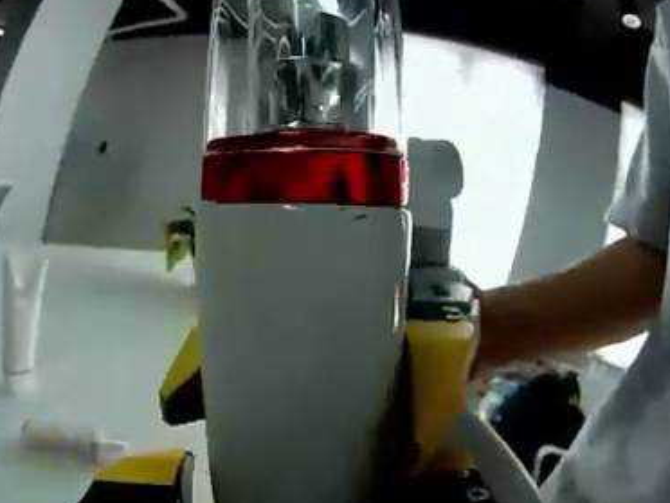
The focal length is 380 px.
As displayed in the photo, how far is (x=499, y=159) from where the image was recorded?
2.44 m

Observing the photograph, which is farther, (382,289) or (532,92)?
(532,92)

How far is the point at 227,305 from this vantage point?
0.227ft

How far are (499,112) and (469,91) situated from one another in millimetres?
270

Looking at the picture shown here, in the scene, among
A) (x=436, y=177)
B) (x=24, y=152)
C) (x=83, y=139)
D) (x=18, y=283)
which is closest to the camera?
(x=436, y=177)

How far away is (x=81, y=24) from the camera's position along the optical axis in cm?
222.6

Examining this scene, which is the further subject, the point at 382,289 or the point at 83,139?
the point at 83,139

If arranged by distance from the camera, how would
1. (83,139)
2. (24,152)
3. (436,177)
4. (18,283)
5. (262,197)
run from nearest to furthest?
(262,197) → (436,177) → (18,283) → (24,152) → (83,139)

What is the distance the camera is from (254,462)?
2.81 inches

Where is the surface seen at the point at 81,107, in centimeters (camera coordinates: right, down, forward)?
(-259.5, -157.1, 317.1)

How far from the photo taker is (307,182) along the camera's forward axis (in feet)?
0.22

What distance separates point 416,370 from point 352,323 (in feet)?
0.07

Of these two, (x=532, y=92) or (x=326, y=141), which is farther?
(x=532, y=92)

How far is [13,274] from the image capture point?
31.2 cm

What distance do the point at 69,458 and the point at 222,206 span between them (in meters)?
0.40

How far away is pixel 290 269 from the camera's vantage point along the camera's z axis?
67 millimetres

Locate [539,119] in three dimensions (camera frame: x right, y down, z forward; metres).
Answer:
(1.512, -0.956, 2.392)

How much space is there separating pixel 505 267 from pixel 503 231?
239 millimetres

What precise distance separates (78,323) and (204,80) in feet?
9.43

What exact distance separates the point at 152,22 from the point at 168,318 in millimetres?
3597

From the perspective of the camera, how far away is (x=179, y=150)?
288.5 cm

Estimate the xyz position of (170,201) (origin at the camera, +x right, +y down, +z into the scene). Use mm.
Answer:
(-1313, -418, 2856)

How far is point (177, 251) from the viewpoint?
1148mm
